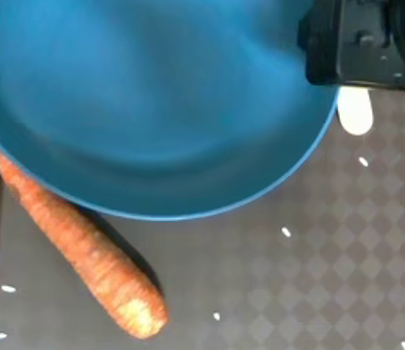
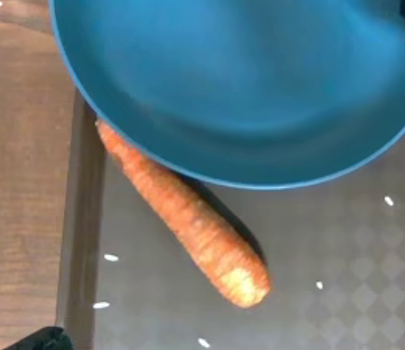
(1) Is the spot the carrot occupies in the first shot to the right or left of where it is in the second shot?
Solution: left
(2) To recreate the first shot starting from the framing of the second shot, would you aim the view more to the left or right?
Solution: right
